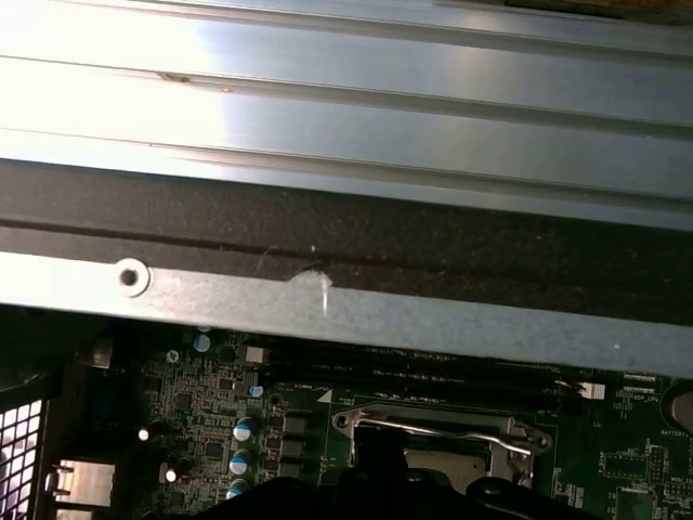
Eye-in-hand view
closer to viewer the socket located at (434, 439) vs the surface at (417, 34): The socket located at (434, 439).
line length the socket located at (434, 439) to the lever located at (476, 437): 0.019 metres.
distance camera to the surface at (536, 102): 0.233 metres.
